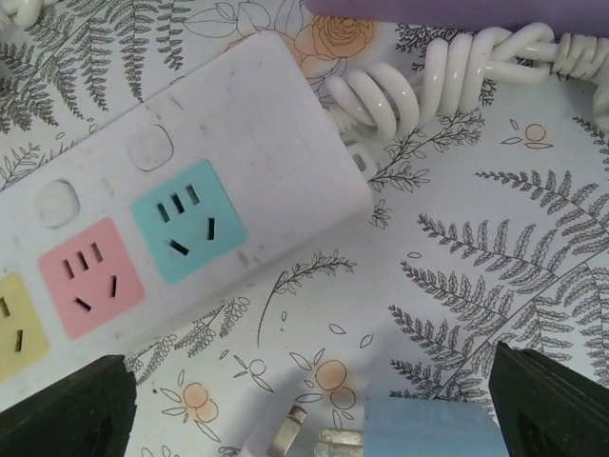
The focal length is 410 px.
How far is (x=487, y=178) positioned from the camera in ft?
0.52

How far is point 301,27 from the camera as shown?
178mm

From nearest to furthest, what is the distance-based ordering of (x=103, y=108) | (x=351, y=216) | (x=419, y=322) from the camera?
1. (x=351, y=216)
2. (x=419, y=322)
3. (x=103, y=108)

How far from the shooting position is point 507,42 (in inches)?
5.77

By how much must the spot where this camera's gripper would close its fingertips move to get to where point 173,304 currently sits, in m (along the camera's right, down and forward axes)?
(-0.049, -0.008, 0.048)

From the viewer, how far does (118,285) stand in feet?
0.48

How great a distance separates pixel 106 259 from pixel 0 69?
0.416 feet

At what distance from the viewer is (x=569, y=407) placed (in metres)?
0.07

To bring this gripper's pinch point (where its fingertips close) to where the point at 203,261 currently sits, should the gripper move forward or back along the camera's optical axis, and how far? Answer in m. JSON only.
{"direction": "forward", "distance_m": 0.047}

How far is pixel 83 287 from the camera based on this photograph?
14.9 cm

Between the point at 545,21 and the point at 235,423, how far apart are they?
0.20 metres

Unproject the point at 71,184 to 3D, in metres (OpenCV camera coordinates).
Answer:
(-0.087, -0.016, 0.154)

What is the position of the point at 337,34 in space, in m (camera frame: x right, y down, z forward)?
(0.014, -0.083, 0.175)

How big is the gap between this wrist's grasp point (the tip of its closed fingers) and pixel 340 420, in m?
0.08

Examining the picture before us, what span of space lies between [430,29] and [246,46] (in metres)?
0.08

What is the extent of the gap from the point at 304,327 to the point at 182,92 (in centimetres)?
10.1

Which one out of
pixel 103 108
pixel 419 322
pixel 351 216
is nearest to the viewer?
pixel 351 216

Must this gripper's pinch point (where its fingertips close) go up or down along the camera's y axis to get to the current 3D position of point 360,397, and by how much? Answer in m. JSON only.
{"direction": "down", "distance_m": 0.031}

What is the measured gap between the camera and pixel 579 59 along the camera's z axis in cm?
14.7

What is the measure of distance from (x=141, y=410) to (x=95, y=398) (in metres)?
0.10

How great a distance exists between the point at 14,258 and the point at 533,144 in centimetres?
20.4

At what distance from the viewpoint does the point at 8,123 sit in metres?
0.20

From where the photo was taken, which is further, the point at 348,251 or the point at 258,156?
the point at 348,251

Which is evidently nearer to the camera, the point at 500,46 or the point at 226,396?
the point at 500,46

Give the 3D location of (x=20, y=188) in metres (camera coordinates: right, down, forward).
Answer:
(-0.109, -0.015, 0.157)

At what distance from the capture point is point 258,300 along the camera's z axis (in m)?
0.17

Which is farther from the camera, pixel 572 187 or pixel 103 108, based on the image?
pixel 103 108
